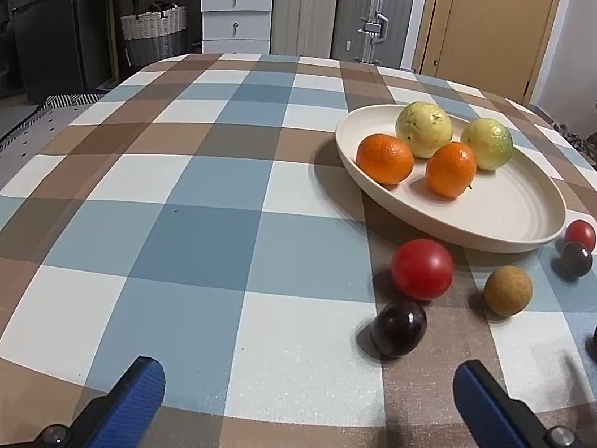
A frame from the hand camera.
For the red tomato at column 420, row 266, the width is 3.2 centimeters.
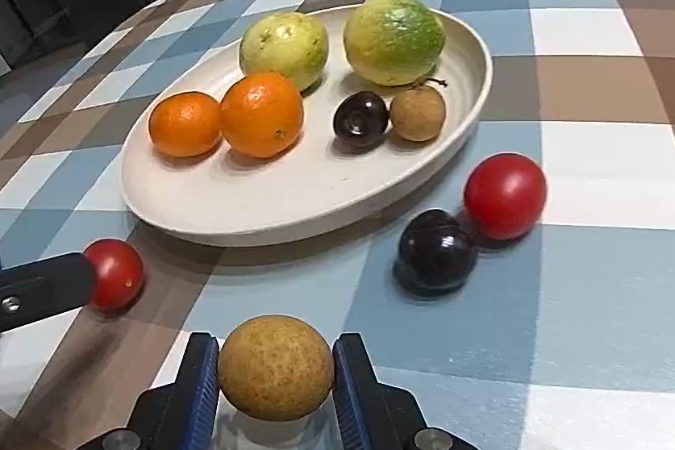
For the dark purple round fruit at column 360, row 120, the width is 2.5 centimeters.
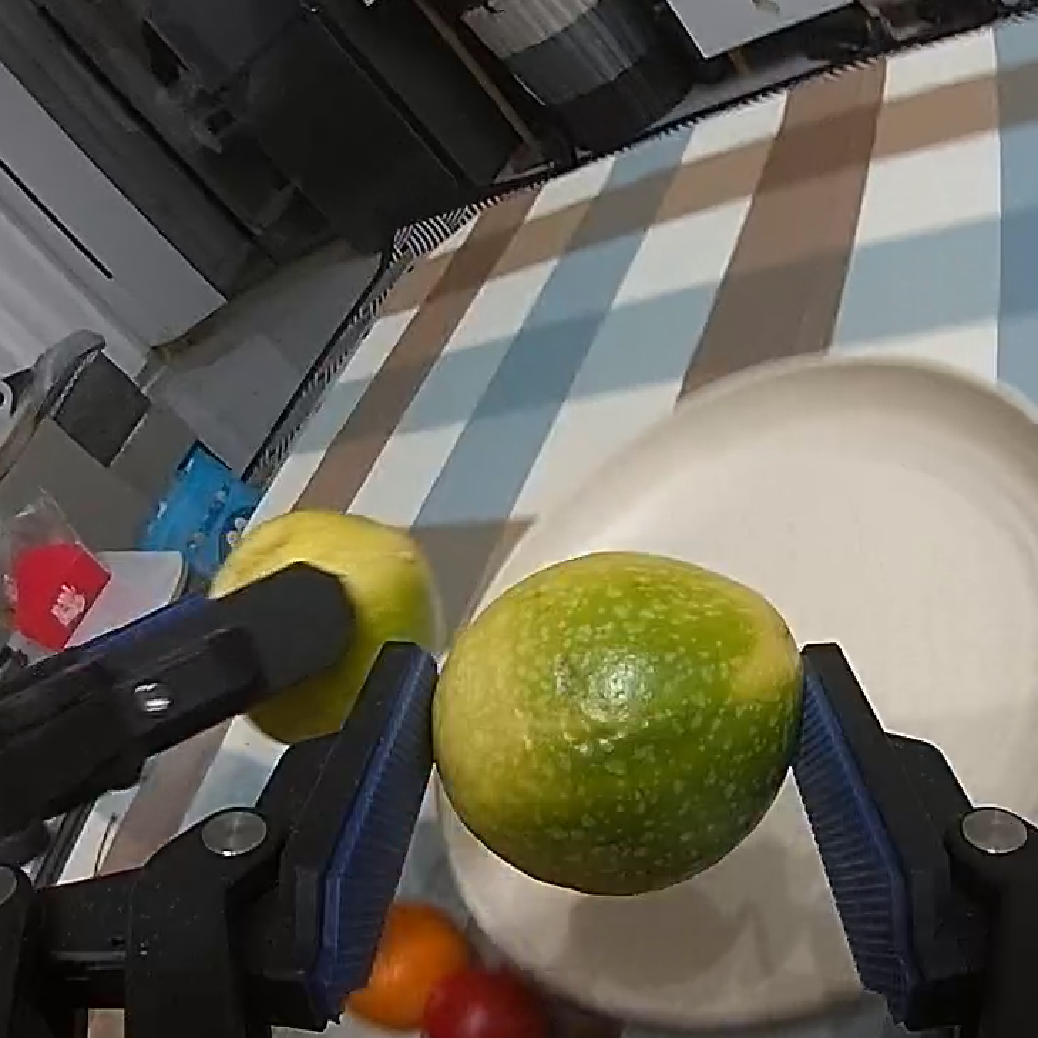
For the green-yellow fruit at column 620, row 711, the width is 4.7 centimeters.
